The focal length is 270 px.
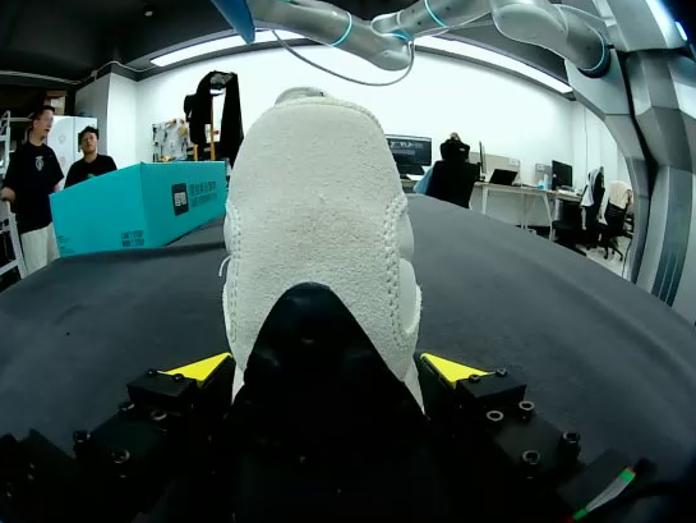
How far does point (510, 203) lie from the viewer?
332.9 centimetres

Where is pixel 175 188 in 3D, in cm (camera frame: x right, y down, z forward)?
(-30.7, -13.1, 39.9)

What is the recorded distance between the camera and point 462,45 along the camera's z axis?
2213 millimetres

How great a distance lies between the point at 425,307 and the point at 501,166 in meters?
3.81

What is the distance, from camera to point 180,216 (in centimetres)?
42.0

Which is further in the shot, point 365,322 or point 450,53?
point 450,53

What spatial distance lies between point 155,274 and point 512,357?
0.35 m

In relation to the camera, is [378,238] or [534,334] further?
[534,334]

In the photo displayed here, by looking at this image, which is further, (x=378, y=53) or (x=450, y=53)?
(x=450, y=53)

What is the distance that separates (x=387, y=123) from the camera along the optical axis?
289.3 centimetres

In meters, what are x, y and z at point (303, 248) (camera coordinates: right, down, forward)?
(-0.012, -0.003, 0.071)

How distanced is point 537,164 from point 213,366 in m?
4.55

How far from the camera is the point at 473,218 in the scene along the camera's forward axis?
556mm

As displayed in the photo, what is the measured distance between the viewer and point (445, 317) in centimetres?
18.3

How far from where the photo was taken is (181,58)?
208.1cm

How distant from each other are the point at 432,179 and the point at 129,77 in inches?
160.87

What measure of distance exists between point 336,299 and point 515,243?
1.300ft

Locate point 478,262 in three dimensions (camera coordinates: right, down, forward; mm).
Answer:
(151, 2, 287)

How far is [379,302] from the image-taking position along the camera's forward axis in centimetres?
7.3

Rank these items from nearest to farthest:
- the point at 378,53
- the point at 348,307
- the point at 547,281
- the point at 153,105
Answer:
the point at 348,307, the point at 547,281, the point at 378,53, the point at 153,105

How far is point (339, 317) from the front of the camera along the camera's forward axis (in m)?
0.07

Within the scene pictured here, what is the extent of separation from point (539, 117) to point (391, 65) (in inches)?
161.91

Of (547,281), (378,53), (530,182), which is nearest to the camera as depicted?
(547,281)
